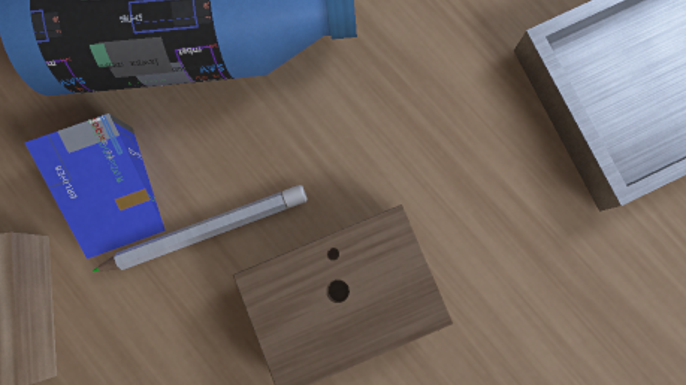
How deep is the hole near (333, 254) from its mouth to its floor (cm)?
0.6
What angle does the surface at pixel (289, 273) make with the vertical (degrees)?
90
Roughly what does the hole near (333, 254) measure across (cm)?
0.6
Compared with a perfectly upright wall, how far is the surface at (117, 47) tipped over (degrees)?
47
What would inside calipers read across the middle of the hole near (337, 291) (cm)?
1.1
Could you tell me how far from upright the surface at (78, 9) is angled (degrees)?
81
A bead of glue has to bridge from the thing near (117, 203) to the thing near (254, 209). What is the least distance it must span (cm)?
0.5
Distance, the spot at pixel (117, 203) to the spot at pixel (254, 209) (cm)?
7.1
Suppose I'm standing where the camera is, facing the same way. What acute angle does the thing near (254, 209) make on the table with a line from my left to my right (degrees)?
20
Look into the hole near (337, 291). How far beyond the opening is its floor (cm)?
1.4
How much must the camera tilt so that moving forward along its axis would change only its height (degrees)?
9
